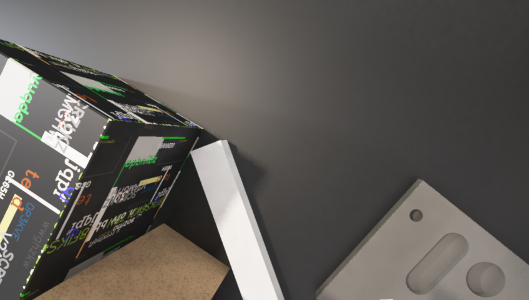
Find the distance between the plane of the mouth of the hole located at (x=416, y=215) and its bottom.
1 cm.

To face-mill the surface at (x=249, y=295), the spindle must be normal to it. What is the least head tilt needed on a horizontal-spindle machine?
90 deg.

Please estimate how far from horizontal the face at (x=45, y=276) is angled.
90 deg.

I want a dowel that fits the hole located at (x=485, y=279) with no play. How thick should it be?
3 cm.

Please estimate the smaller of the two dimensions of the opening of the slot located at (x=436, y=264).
2 cm.

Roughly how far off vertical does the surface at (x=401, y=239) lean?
90 deg.

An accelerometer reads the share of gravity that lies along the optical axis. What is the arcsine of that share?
81 deg.

